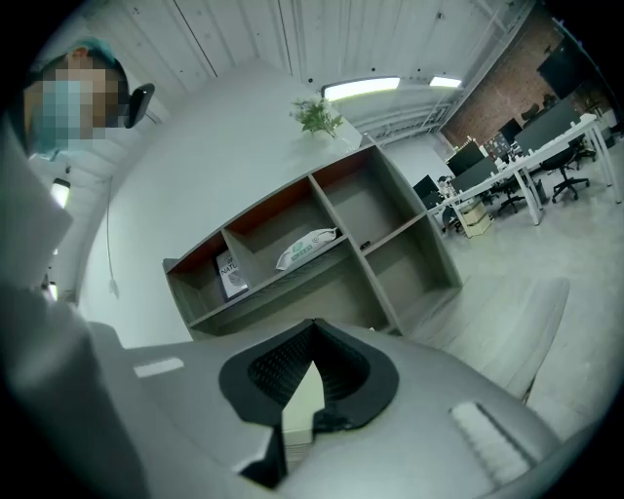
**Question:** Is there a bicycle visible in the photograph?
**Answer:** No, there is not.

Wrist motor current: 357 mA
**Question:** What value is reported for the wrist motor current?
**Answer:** 357 mA

**Question:** Which sits further from the lens, the packet at pixel 304,247 or the spot at 297,229? Use a full sentence.
**Answer:** Of the pair the spot at 297,229 and the packet at pixel 304,247, the one farther out is the spot at 297,229.

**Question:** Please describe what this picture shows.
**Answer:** A wide-angle view from a gripper shows a grey shelving unit holding a few items with a green plant above it, in an office with desks, monitors and chairs in the background.

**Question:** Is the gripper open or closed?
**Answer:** It appears partly open.

